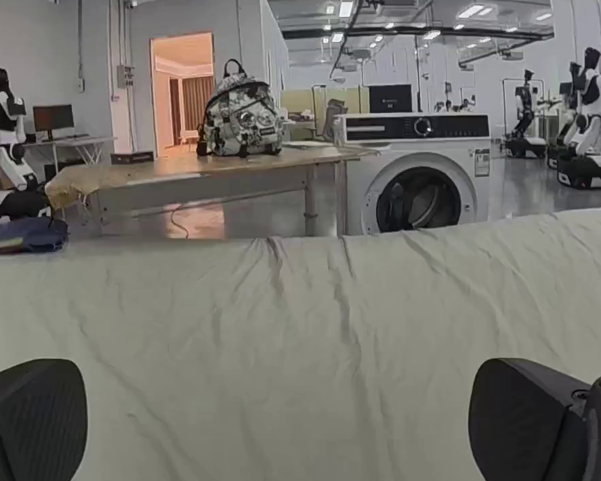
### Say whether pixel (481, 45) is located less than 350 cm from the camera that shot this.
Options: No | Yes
No

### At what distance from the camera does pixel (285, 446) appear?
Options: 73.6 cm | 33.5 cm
33.5 cm

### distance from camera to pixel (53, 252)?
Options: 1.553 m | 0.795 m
0.795 m

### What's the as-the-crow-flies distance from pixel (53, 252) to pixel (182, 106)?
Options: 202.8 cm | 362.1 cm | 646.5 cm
646.5 cm

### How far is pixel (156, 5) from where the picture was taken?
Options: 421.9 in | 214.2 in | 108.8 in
214.2 in

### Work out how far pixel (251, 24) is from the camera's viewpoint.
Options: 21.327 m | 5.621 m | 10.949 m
5.621 m

